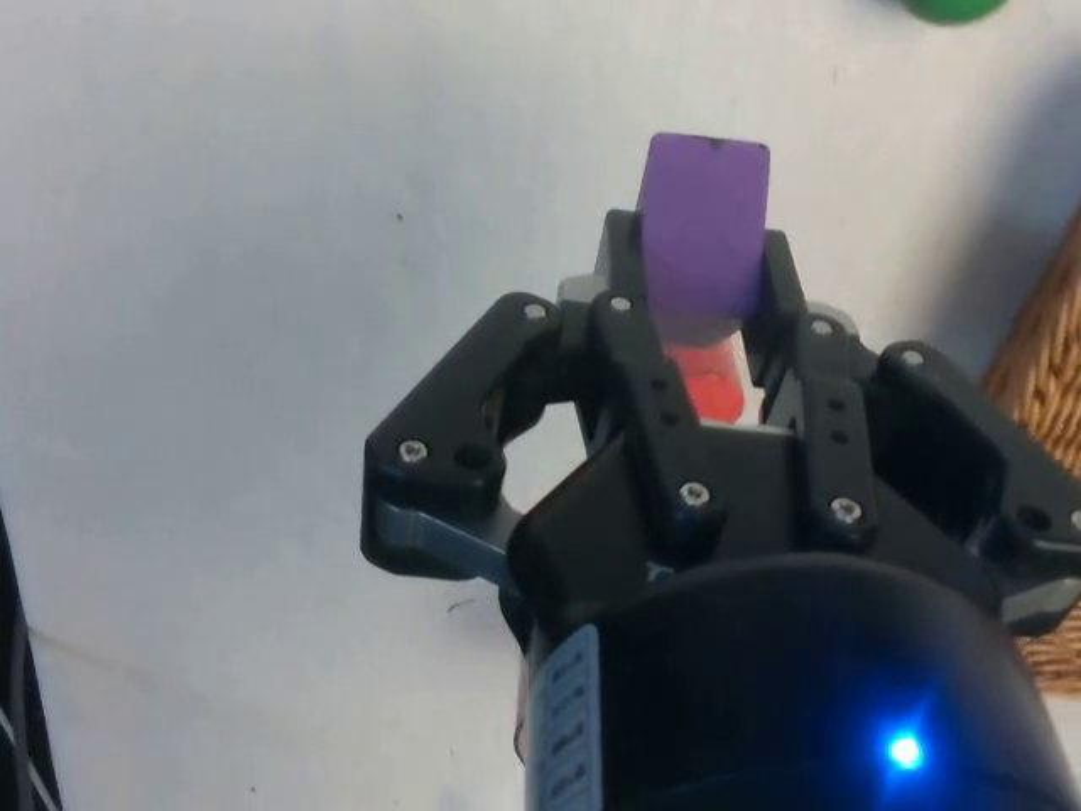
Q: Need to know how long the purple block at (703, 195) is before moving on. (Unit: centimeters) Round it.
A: Roughly 4 cm.
